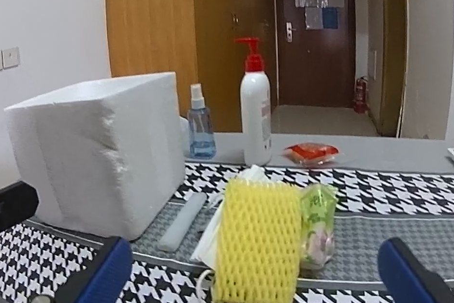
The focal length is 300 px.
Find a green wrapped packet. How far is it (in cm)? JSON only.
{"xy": [318, 226], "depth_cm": 25.0}
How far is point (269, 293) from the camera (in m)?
0.210
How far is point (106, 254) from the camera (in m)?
0.090
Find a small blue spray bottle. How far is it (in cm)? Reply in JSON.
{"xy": [202, 129], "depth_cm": 50.4}
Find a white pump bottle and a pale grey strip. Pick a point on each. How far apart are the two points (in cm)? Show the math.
White pump bottle: at (255, 115), depth ≈ 43.8 cm
Pale grey strip: at (184, 222), depth ≈ 32.2 cm
Difference in the image plane ≈ 15.7 cm
Depth difference = 43.8 - 32.2 = 11.6 cm
Distance = √(difference in the image plane² + depth difference²) = √(15.7² + 11.6²) = 19.5 cm
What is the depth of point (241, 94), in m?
0.432
